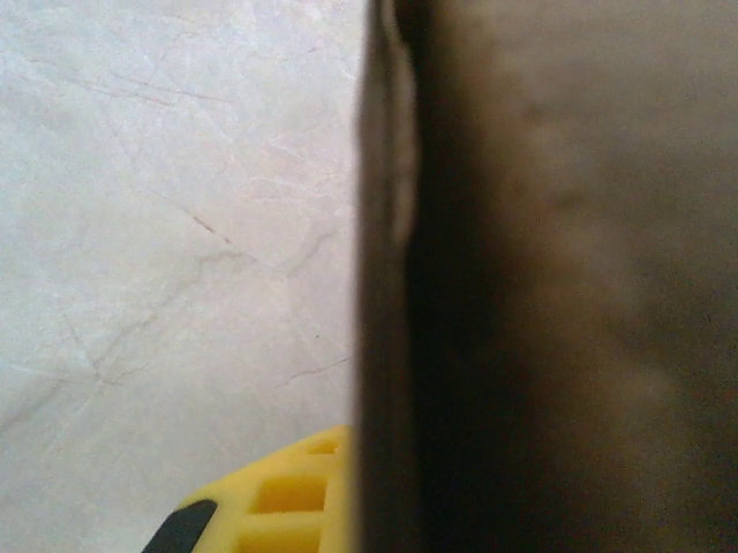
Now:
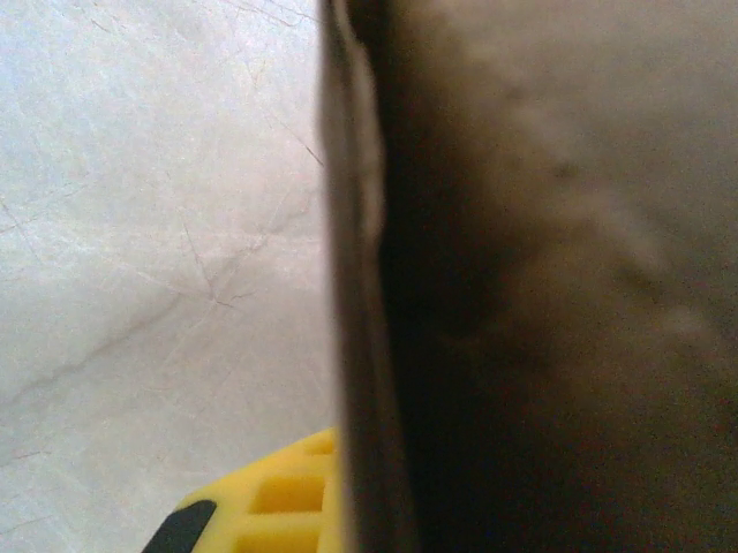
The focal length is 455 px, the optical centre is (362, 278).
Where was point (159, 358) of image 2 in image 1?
[40, 449]
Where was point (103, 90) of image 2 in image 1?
out of view
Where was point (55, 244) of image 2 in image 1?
out of view
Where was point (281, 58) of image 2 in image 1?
[161, 136]
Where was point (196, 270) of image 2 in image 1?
[78, 354]
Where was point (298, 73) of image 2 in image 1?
[180, 147]
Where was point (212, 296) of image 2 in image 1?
[98, 377]
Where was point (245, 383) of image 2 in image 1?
[140, 458]
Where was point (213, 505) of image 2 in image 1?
on the gripper
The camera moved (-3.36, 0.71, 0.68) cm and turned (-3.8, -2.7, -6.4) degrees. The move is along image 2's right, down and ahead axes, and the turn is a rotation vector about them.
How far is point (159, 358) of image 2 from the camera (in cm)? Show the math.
Match in image 1: (40, 449)
Lens distortion: small
Without the rotation = (40, 449) rotated by (3.8, 2.7, 6.4) degrees = (63, 377)
Disparity in x = 63 - 159 = -96 px
Pixels from centre = 63 - 362 = -299 px
Depth = (focal length · move right - pixels from centre · move ahead) / disparity = (455 · (-3.36) - (-299) · 0.68) / (-96) = (-1528.8 - (-203.32)) / (-96) = -1325.48 / (-96) = 13.8 cm
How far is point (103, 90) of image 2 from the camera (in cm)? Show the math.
Match in image 1: out of view, so can't triangulate
Depth by eye ≈ 12.9 cm
